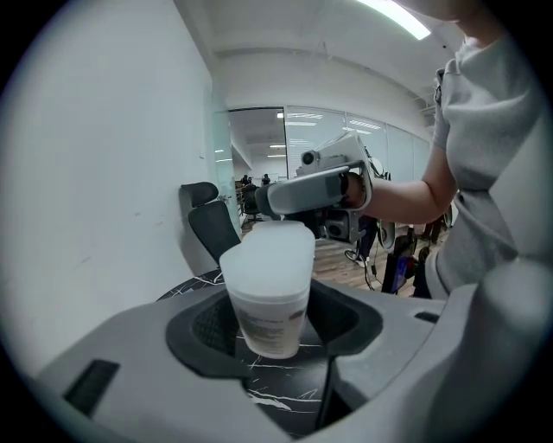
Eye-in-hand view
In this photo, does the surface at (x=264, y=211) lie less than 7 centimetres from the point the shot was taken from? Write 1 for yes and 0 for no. 0
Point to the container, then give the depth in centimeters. (x=275, y=316), 6 centimetres
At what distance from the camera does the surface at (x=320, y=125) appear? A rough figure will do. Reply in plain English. 193 centimetres, roughly.
